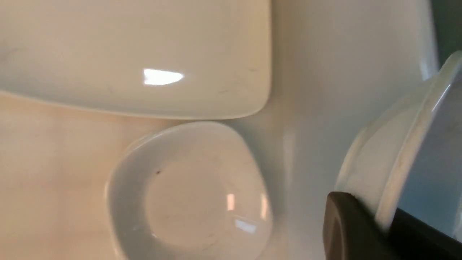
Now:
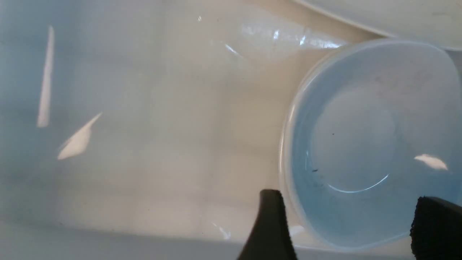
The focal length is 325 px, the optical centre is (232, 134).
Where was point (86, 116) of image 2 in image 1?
out of view
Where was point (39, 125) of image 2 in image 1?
out of view
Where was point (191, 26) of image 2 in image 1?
[6, 142]
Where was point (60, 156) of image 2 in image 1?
out of view
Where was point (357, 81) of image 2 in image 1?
[162, 158]
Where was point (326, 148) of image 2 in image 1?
[154, 216]
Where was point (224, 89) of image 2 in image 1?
[52, 188]
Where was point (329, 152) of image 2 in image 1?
[157, 219]
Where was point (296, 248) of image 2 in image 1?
on the gripper
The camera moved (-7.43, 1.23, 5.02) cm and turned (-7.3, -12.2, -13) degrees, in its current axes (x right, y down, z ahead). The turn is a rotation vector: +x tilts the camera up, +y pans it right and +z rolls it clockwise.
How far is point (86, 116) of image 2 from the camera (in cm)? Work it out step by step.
In image 1: out of view, so can't triangulate
Estimated depth ≈ 20.0 cm
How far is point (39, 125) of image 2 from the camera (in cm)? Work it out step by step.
In image 1: out of view, so can't triangulate
Estimated depth ≈ 19.5 cm
